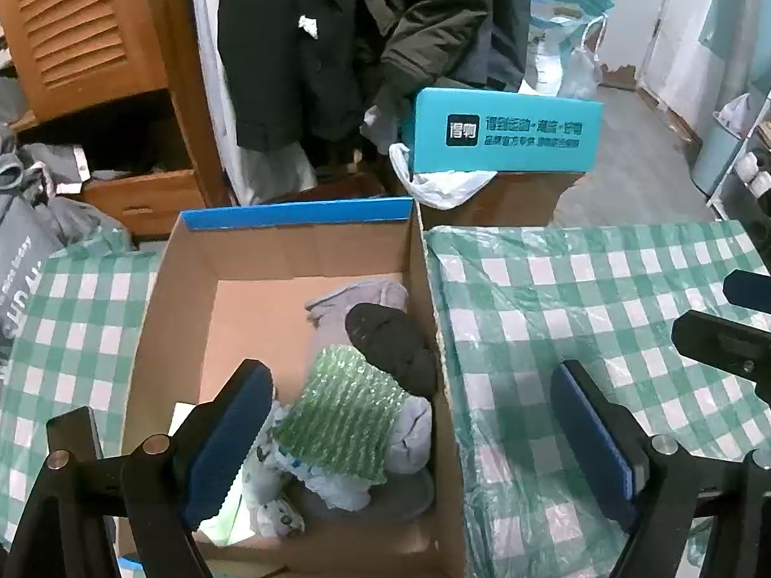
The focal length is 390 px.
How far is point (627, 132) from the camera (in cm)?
139.6
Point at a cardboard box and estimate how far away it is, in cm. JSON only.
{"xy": [239, 273], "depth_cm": 39.8}
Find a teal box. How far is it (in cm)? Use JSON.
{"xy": [455, 129], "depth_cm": 57.6}
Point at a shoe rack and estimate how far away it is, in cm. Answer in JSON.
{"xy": [728, 195], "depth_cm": 106.4}
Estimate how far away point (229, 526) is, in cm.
23.6
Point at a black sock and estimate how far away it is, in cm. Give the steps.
Position in the image: (381, 333)
Opposite edges: (378, 368), (413, 322)
Size in the image = sqrt((413 - 378)^2 + (368 - 322)^2) = 58 px
Actual size ≈ 4.4 cm
Depth = focal length * actual size / size in the image = 390 * 4.4 / 58 = 29.6 cm
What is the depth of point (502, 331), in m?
0.388
